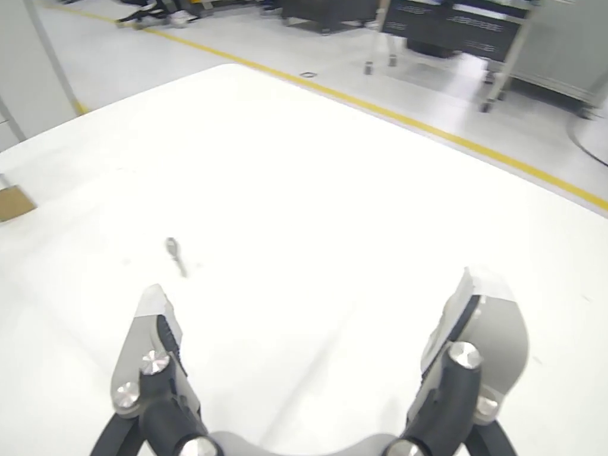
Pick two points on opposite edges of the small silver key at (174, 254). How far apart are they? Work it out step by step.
Actual size ~ 3.6 cm
Edge pixels: (170, 237), (180, 273)
Apparent size = sqrt((180 - 170)**2 + (273 - 237)**2) = 37 px
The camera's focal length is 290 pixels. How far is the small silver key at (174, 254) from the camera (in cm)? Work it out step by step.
Distance = focal length * actual size / apparent size = 290 * 3.6 / 37 = 28.2 cm
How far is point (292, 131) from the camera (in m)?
0.436
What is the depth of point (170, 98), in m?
0.509
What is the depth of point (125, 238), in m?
0.300
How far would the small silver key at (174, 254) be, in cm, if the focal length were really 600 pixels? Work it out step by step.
Distance = focal length * actual size / apparent size = 600 * 3.6 / 37 = 58.4 cm
